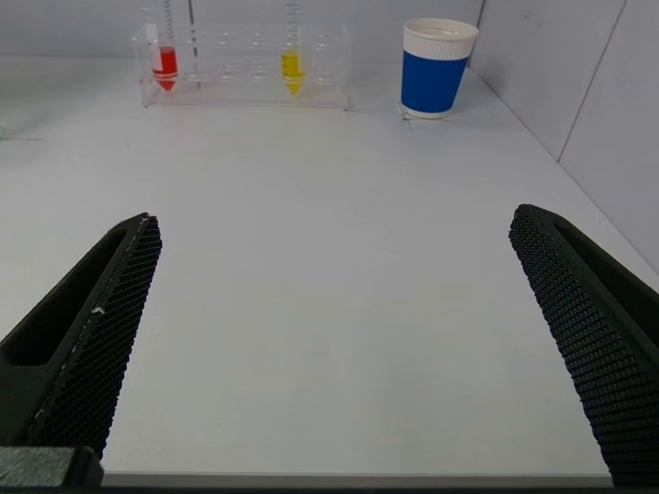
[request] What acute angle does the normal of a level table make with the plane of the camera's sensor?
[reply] 39°
